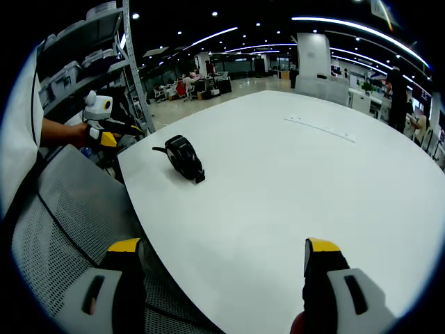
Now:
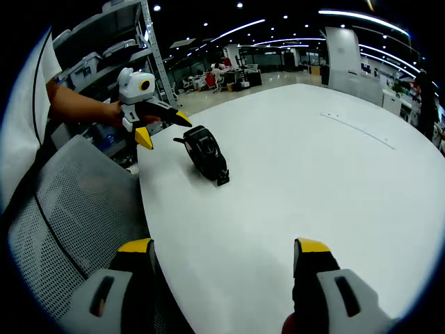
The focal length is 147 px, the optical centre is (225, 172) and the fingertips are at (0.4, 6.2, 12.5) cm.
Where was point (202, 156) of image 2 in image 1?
[182, 160]
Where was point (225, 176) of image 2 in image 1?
[201, 176]
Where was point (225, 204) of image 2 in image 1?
[204, 202]
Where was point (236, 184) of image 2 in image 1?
[213, 184]
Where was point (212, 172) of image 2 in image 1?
[191, 173]
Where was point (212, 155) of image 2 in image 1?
[190, 159]
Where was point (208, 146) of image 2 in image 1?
[187, 151]
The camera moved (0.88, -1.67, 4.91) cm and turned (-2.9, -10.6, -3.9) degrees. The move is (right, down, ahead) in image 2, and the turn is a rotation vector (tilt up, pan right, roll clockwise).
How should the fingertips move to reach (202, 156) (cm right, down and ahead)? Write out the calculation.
In image 1: (182, 160)
Lens distortion: small
Corrected for the turn = (182, 160) rotated by (2.9, 10.6, 3.9) degrees = (211, 151)
Disparity in x = 211 − 202 = 9 px, too small to triangulate
Depth by eye ≈ 23.6 cm
Right of the camera = (x − centre x) × depth / focal length = (202 − 225) × 23.6 / 147 = -3.7 cm
Down from the camera = (y − centre y) × depth / focal length = (156 − 172) × 23.6 / 147 = -2.6 cm
From the fingertips = (right, down, depth) − fingertips = (-3.7, -2.6, 23.6) − (0.4, 6.2, 12.5) = (-4.1, -8.8, 11.1) cm
Would closing now pinch that exact spot? no
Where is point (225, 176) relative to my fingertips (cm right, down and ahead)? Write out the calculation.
In image 1: (201, 176)
Lens distortion: small
Corrected for the turn = (201, 176) rotated by (2.9, 10.6, 3.9) degrees = (228, 168)
Disparity in y = 168 − 176 = -8 px, too small to triangulate
Depth by eye ≈ 24.9 cm
Right of the camera = (x − centre x) × depth / focal length = (225 − 225) × 24.9 / 147 = 0.0 cm
Down from the camera = (y − centre y) × depth / focal length = (176 − 172) × 24.9 / 147 = 0.7 cm
From the fingertips = (right, down, depth) − fingertips = (0.0, 0.7, 24.9) − (0.4, 6.2, 12.5) = (-0.4, -5.5, 12.4) cm
Would closing now pinch that exact spot? no
